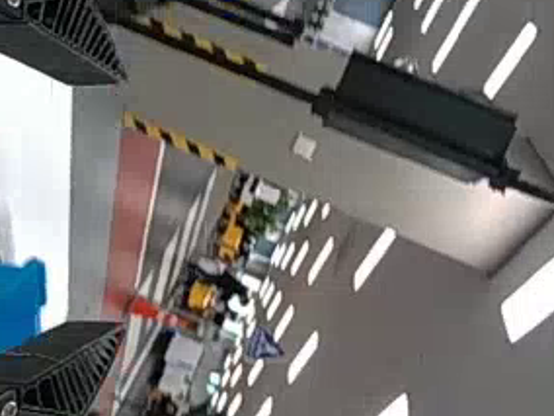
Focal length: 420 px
the surface at (480, 73) z distance from camera = 4.49 metres
further back: the surface at (151, 186) or the surface at (352, 112) = the surface at (151, 186)
measured depth of the surface at (207, 69) = 2.45 metres
the surface at (424, 4) camera depth = 8.44 metres
distance between the surface at (352, 112) and the surface at (28, 73) = 1.28 metres
